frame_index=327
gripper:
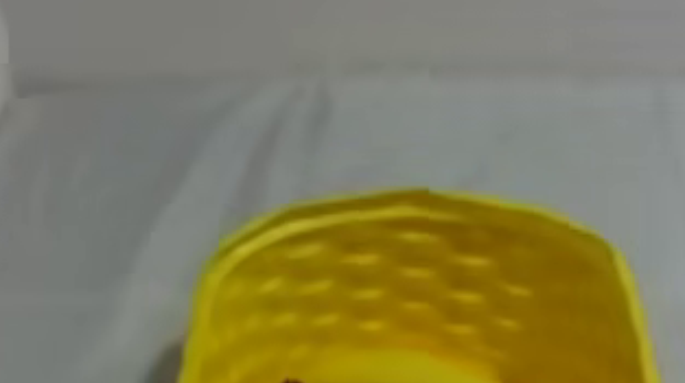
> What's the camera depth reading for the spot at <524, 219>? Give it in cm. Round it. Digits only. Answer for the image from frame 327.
40
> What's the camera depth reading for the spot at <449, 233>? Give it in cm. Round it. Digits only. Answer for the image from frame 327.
41
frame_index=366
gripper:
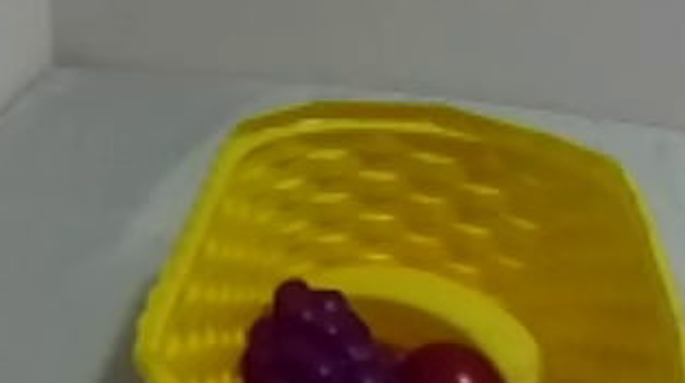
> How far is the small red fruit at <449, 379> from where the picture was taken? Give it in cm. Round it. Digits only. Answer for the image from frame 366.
35
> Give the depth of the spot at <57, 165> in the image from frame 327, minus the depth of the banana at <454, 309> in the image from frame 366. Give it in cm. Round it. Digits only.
23
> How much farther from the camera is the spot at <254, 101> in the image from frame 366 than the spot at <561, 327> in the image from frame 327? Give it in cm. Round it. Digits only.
29
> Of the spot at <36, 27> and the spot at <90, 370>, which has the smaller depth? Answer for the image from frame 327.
spot at <90, 370>
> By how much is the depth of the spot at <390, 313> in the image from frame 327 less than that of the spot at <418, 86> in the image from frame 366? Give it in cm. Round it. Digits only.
29
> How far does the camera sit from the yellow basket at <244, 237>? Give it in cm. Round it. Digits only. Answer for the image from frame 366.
40
